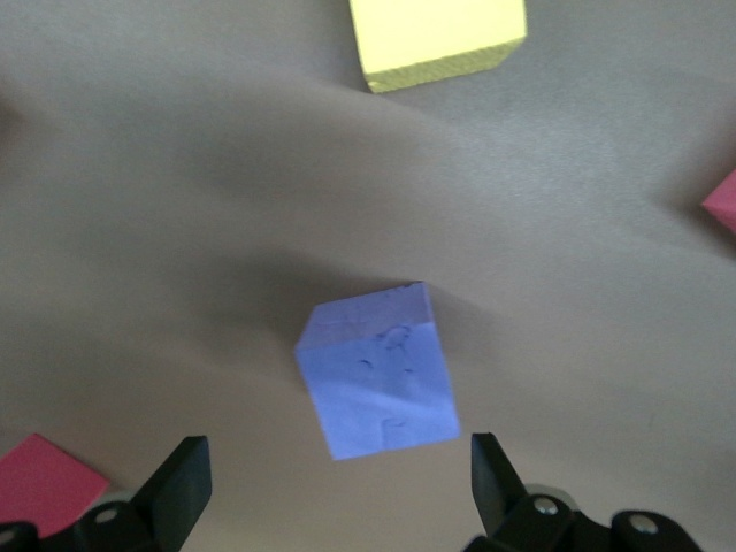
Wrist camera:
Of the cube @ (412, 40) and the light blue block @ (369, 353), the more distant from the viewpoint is the light blue block.
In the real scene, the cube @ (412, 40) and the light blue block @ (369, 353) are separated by 12.3 centimetres, point to point.
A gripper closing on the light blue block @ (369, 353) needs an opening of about 6.1 centimetres.
